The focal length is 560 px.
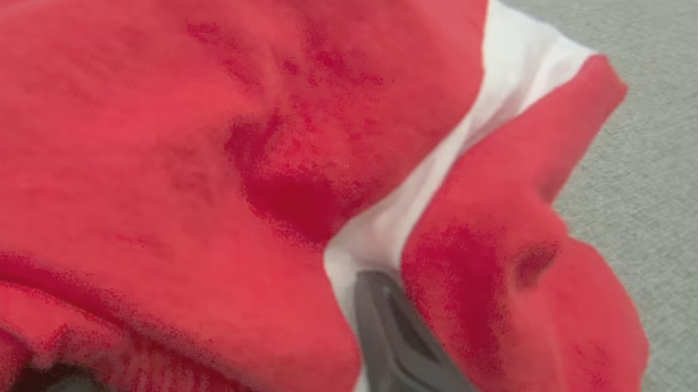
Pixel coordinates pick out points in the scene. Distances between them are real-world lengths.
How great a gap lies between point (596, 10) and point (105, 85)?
382mm

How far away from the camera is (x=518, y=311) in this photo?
0.324 ft

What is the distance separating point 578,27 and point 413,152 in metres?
0.297

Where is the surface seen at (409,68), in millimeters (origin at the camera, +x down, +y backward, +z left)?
(-22, -105, -10)

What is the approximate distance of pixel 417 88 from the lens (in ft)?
0.344

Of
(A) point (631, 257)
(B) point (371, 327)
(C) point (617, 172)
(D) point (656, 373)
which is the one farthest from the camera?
(C) point (617, 172)

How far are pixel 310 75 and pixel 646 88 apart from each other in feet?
0.850

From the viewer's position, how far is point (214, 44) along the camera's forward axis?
91 mm

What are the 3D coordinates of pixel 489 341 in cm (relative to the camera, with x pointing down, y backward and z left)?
(2.5, -10.0, -2.3)

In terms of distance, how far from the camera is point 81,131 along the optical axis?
76 mm

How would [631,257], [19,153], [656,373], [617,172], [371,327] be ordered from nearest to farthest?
1. [19,153]
2. [371,327]
3. [656,373]
4. [631,257]
5. [617,172]

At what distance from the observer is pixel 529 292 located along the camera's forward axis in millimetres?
103

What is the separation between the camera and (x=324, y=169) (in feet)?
0.321

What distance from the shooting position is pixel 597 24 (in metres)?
0.375

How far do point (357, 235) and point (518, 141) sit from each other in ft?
0.117

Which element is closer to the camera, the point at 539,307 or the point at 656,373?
the point at 539,307

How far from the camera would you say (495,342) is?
0.326 feet

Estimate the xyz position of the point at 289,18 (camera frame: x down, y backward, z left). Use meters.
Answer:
(-0.031, -0.099, 0.011)

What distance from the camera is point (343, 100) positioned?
101 mm

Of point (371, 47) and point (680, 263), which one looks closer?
point (371, 47)

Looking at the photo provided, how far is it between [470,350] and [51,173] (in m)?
0.075

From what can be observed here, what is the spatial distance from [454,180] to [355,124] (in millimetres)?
21
